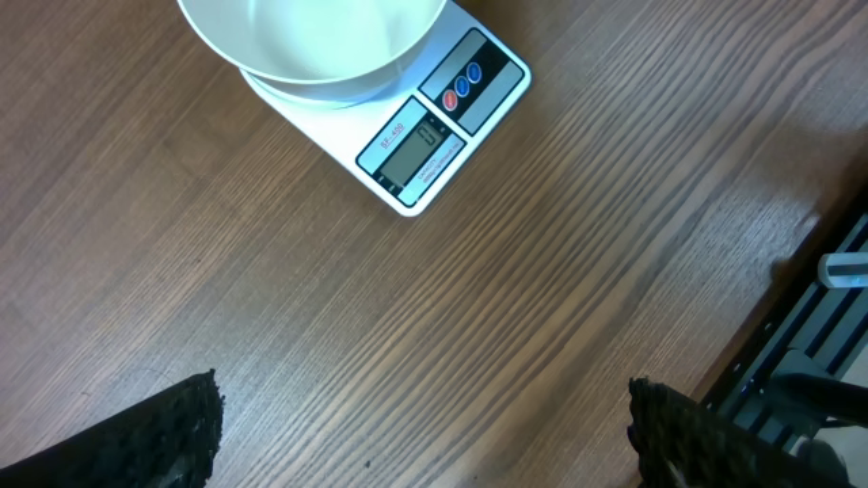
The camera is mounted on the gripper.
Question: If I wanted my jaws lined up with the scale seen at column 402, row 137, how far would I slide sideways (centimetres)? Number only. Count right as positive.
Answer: -2.5

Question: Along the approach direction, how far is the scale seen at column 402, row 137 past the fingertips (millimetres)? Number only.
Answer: 257

